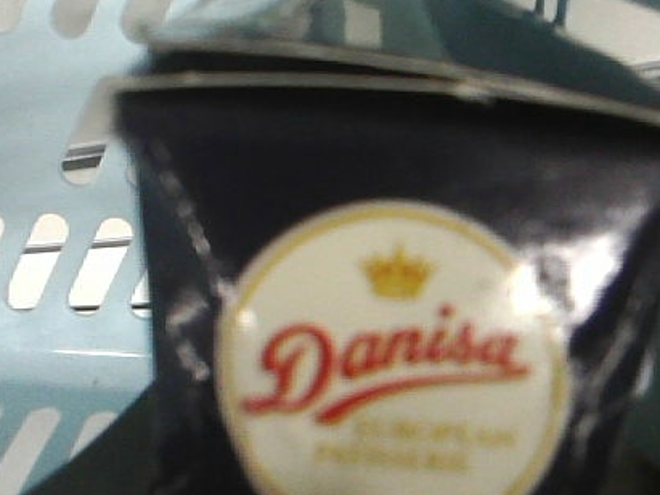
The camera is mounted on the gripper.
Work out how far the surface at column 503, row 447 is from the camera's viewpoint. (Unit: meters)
around 0.073 m
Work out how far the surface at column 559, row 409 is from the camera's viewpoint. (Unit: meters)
around 0.073 m
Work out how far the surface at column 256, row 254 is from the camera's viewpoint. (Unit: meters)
around 0.061 m
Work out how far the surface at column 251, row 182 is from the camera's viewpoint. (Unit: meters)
around 0.061 m
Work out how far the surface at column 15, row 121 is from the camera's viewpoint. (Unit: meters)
around 0.211 m
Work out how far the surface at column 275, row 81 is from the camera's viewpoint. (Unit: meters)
around 0.061 m
